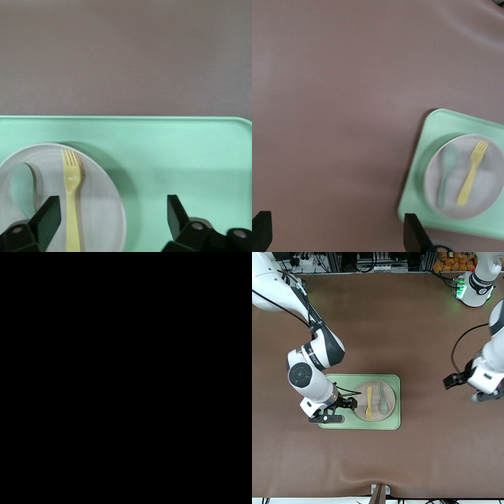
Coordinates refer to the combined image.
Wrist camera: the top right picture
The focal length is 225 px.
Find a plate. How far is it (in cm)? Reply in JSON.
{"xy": [489, 173], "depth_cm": 51.5}
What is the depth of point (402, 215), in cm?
50.9
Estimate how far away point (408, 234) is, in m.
0.14
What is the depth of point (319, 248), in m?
0.50
